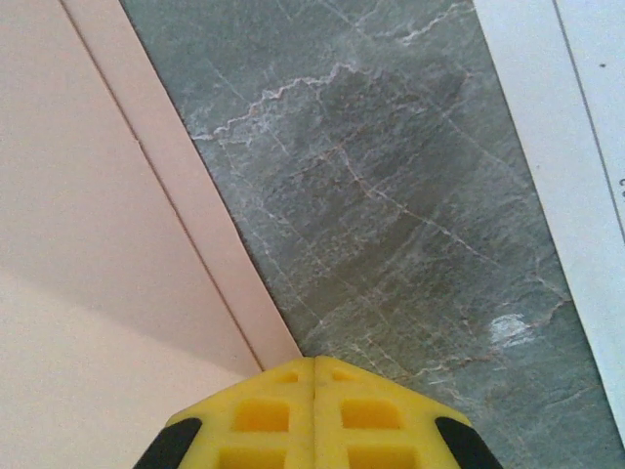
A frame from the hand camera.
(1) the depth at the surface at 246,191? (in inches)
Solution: 3.3 in.
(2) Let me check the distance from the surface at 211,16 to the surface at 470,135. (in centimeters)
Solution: 5.6 cm.
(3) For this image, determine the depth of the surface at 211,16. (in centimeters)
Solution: 7.5 cm.
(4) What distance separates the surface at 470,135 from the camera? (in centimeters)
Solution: 7.3 cm.
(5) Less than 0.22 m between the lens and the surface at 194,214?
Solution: Yes.
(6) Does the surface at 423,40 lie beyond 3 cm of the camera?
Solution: Yes.
